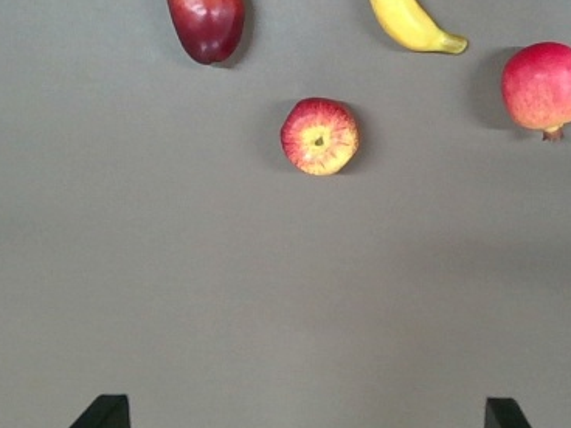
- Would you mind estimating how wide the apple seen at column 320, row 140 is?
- 68 mm
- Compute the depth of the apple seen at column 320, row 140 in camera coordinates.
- 540 mm
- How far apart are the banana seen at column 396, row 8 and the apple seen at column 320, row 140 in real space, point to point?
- 136 mm
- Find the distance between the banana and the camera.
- 536 mm
